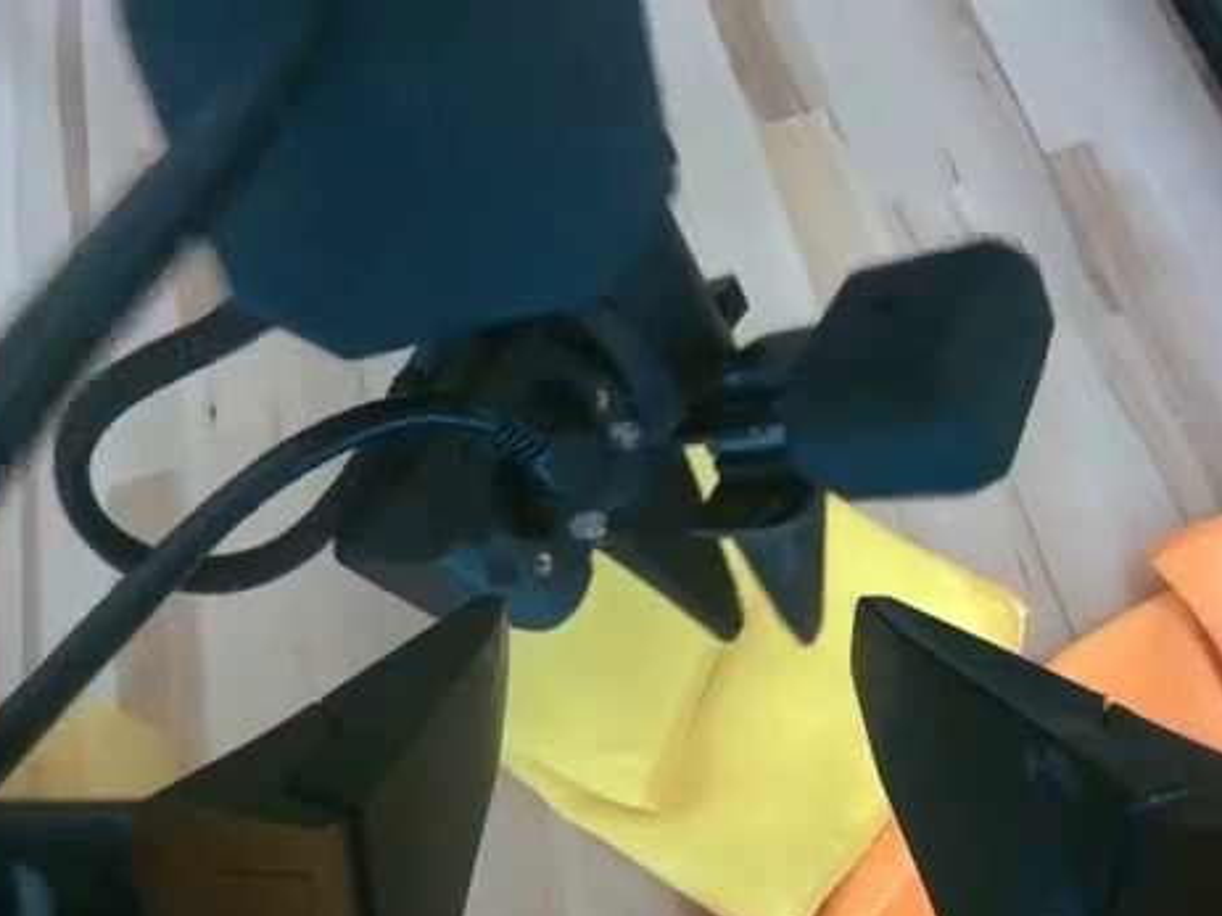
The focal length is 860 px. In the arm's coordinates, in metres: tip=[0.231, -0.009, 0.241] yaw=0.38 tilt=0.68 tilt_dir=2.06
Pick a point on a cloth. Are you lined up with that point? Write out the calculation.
Cloth: pixel (682, 740)
Going straight down, the gripper lands at: (681, 721)
Offset right in the picture ≈ 0.001 m
Offset up in the picture ≈ -0.007 m
Picture right, in the arm's axes = (cos(yaw), sin(yaw)) = (cos(0.38), sin(0.38)) = (0.929, 0.371)
Picture up, in the arm's axes = (-sin(yaw), cos(yaw)) = (-0.371, 0.929)
Move = offset right * picture right + offset up * picture up = 0.001 * (0.929, 0.371) + (-0.007) * (-0.371, 0.929) = (0.004, -0.006) m
New position = tip + move = (0.231, -0.009) + (0.004, -0.006) = (0.235, -0.015) m
Distance to move = sqrt(0.004^2 + (-0.006)^2) = 0.007 m
Lined up (within 0.02 m)? 0.007 < 0.02, so yes
